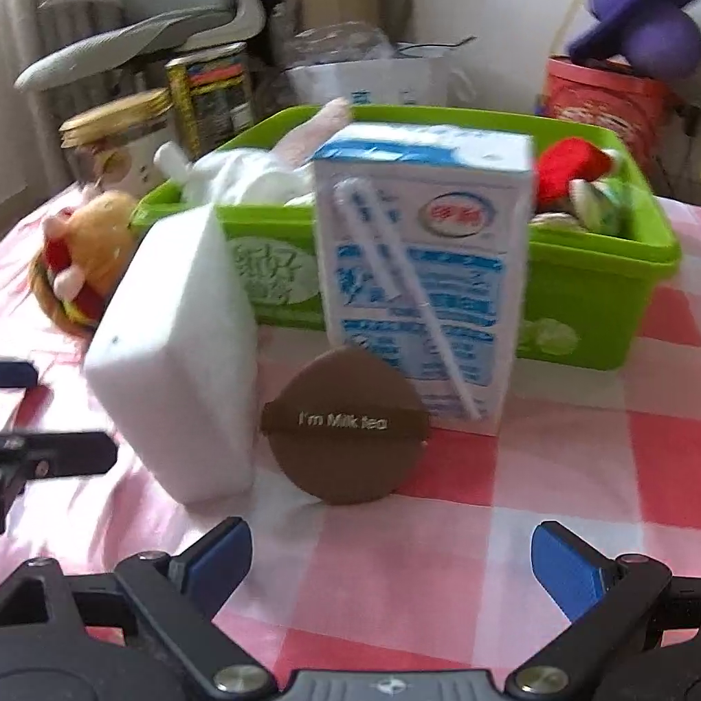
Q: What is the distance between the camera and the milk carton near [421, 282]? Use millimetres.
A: around 156 millimetres
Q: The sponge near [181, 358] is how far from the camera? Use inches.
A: around 5.2 inches
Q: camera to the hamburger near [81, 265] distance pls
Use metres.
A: around 0.214 metres
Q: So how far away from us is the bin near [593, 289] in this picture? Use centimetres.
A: around 18.9 centimetres
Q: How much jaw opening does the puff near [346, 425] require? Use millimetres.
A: around 53 millimetres
